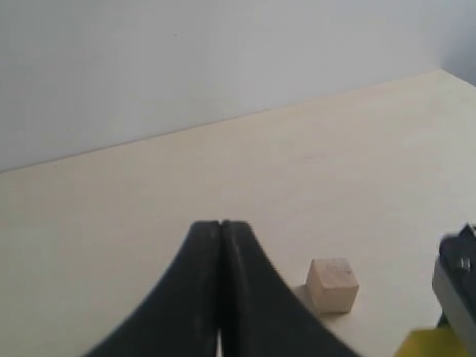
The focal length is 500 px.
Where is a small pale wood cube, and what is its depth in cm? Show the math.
Location: (331, 282)
Endpoints: (332, 259), (332, 312)
Size in the image = 312 - 259 = 53 px
Real size ~ 5.3 cm
Depth = focal length * real size / size in the image = 500 * 5.3 / 53 = 50.0 cm
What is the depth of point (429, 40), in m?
0.977
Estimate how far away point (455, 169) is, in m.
0.757
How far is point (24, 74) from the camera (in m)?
0.605
